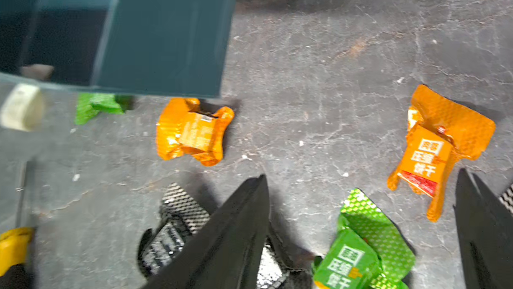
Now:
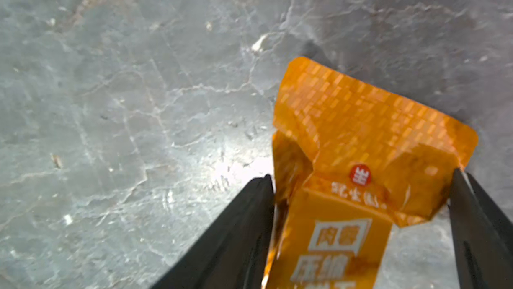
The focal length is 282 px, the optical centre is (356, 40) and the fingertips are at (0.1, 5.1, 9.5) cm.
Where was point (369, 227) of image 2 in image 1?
[442, 145]
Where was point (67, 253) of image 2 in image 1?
[295, 159]
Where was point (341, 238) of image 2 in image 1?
[431, 147]
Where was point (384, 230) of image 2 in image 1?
[449, 148]
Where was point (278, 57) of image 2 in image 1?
[407, 86]
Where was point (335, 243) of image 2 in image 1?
[428, 148]
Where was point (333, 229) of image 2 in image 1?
[428, 142]
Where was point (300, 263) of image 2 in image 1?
[414, 153]
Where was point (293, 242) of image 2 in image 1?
[412, 145]
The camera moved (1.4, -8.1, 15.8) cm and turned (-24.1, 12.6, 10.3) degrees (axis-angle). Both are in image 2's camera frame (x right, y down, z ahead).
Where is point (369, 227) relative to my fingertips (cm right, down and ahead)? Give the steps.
Same point in image 1: (442, 145)
Lens distortion: small
With the camera's turn undone = (442, 145) rotated by (24.1, -12.6, -10.3) degrees = (380, 10)
Parallax in y = 10 − 227 = -217 px
Pixels from centre = 10 − 40 = -30 px
Depth = (focal length × move down − pixels from centre × move ahead) ÷ parallax = (282 × (-8.1) − (-30) × 15.8) ÷ (-217) = (-2284.2 − (-474)) ÷ (-217) = -1810.2 ÷ (-217) = 8.3 cm
Right of the camera ≈ 0.4 cm
Down from the camera ≈ 5.2 cm
From the fingertips = (right, down, depth) − fingertips = (0.4, 5.2, 8.3) − (0.1, 5.1, 9.5) = (0.3, 0.1, -1.2) cm
Between the fingers? yes
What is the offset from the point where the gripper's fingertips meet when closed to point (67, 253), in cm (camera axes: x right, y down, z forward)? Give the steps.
Same point in image 1: (295, 159)
Lens distortion: small
With the camera's turn undone = (295, 159) rotated by (24.1, -12.6, -10.3) degrees = (246, 52)
Parallax in y = 52 − 253 = -201 px
Pixels from centre = 52 − 40 = 12 px
Depth = (focal length × move down − pixels from centre × move ahead) ÷ parallax = (282 × (-8.1) − 12 × 15.8) ÷ (-201) = (-2284.2 − 189.6) ÷ (-201) = -2473.8 ÷ (-201) = 12.3 cm
Right of the camera ≈ -12.7 cm
Down from the camera ≈ 8.7 cm
From the fingertips = (right, down, depth) − fingertips = (-12.7, 8.7, 12.3) − (0.1, 5.1, 9.5) = (-12.8, 3.6, 2.8) cm
Between the fingers? no
